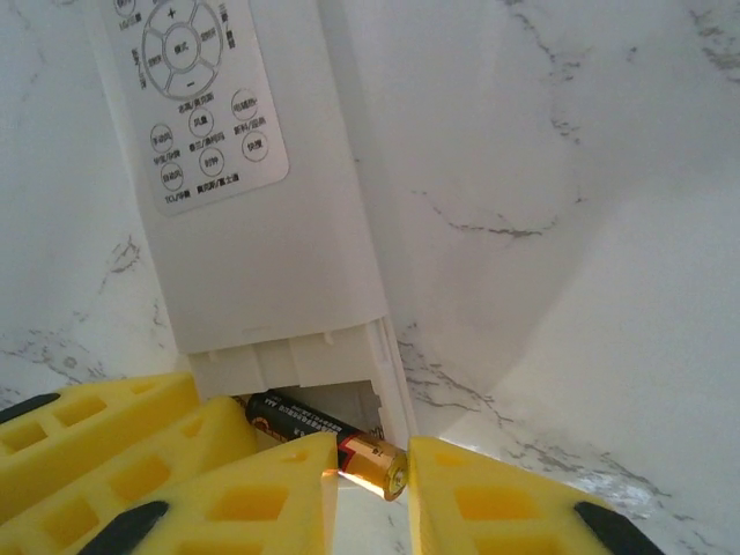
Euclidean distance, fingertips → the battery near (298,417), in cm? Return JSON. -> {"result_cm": 2.1}
